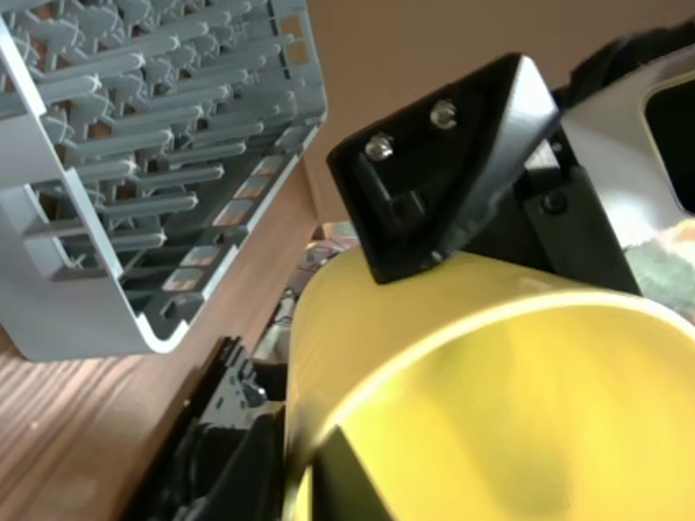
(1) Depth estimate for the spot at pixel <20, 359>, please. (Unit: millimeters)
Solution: 334
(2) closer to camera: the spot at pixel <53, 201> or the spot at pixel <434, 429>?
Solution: spot at pixel <434, 429>
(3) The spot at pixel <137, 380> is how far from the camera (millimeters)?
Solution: 447
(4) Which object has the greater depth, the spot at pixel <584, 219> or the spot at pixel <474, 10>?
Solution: spot at pixel <474, 10>
